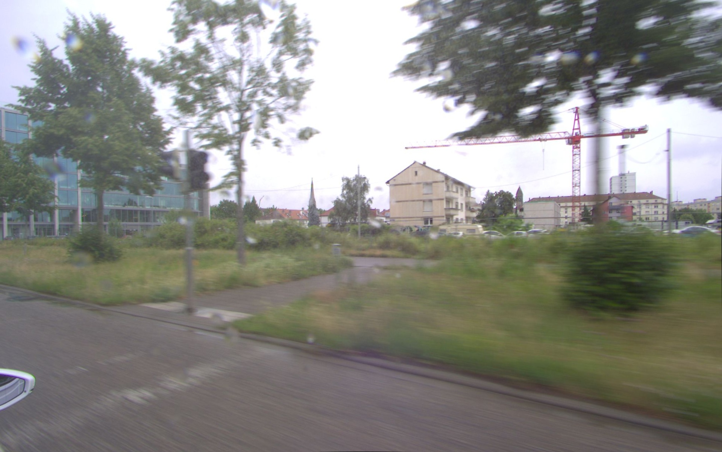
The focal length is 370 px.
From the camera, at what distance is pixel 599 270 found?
20.3ft

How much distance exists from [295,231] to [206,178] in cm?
1723

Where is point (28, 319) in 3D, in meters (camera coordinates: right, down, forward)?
(-6.05, 1.51, 6.72)

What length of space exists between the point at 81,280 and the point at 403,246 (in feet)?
49.0

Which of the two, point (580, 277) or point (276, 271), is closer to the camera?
point (580, 277)

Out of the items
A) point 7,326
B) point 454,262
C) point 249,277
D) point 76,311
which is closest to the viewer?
point 7,326

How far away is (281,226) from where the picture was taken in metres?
25.6

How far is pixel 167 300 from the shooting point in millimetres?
8394

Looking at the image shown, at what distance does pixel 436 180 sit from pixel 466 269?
51558mm

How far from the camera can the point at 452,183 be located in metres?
64.6

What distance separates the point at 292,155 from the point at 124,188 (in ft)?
32.1

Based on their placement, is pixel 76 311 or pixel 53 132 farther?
pixel 53 132

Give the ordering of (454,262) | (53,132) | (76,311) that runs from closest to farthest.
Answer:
(76,311), (454,262), (53,132)

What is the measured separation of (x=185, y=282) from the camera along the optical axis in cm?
914

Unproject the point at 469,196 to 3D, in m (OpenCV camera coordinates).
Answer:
(22.32, -7.23, 76.02)

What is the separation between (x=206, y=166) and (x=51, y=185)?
23.8m

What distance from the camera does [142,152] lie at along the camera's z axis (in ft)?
54.7

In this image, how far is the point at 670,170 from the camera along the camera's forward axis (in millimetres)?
29282

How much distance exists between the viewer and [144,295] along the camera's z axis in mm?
8663

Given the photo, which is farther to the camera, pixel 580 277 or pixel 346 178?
pixel 346 178

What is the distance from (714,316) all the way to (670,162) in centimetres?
3008

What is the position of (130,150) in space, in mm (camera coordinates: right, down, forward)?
(-10108, -3474, 16158)

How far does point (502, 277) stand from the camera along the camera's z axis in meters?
10.8
